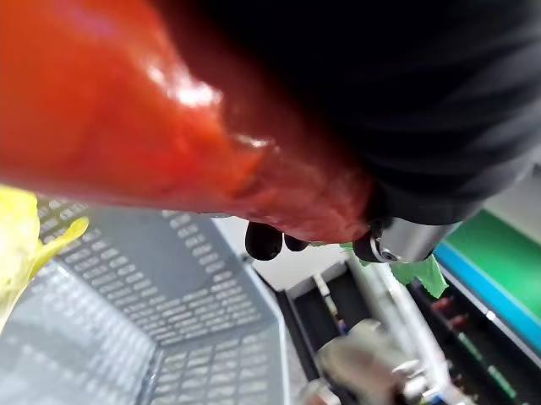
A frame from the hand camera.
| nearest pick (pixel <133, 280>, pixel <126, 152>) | pixel <126, 152> |
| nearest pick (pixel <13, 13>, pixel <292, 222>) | pixel <13, 13> |
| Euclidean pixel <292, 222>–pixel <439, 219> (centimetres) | 4.7 |
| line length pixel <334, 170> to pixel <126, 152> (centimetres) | 5.7 |
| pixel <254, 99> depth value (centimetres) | 6.2 |
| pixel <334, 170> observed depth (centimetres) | 8.1 |
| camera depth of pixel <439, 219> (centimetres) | 8.1 |
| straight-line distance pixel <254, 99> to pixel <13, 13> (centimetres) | 4.3 |
